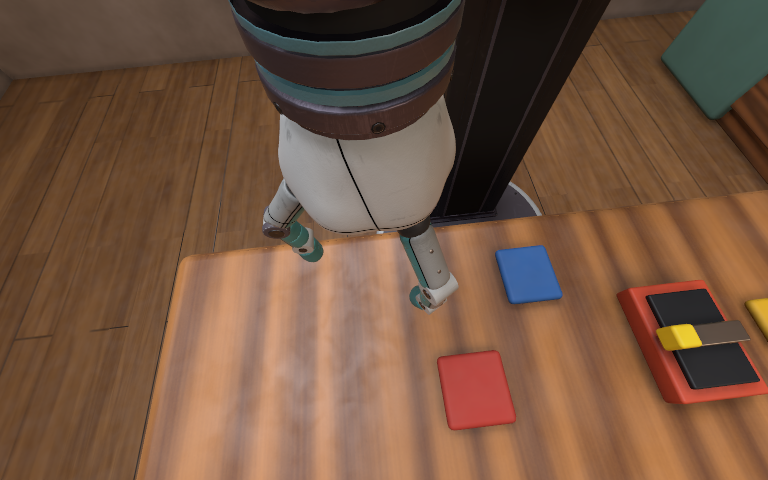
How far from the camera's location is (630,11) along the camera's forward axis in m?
1.71

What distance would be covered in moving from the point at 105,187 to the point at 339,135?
1737mm

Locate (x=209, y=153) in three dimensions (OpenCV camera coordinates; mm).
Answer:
(-799, -396, 1392)

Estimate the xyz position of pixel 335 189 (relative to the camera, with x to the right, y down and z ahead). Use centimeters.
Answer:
(-1.7, -1.7, 10.5)

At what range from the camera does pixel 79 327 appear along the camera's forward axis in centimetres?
106.2

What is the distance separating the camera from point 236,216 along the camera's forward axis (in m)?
1.24

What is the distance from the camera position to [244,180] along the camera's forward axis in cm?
131.8

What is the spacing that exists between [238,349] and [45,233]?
155.0 centimetres

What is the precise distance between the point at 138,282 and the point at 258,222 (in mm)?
475

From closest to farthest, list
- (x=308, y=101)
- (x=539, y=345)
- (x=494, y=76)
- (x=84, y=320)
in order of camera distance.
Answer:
(x=308, y=101) < (x=539, y=345) < (x=494, y=76) < (x=84, y=320)

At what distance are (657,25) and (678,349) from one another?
7.618ft

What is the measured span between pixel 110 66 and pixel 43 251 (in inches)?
43.82

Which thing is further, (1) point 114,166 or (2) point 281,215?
(1) point 114,166

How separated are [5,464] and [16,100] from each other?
5.782ft

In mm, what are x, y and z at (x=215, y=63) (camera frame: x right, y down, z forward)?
(-929, -973, 1677)

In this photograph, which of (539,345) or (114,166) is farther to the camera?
(114,166)

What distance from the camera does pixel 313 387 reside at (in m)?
0.28

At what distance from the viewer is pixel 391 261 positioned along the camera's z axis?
13.22 inches

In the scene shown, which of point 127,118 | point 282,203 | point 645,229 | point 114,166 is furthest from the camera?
point 127,118

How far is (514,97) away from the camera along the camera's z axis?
54.5 centimetres

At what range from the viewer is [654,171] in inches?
49.88

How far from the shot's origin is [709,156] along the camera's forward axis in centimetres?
129.1

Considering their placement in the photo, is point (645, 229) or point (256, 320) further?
point (645, 229)
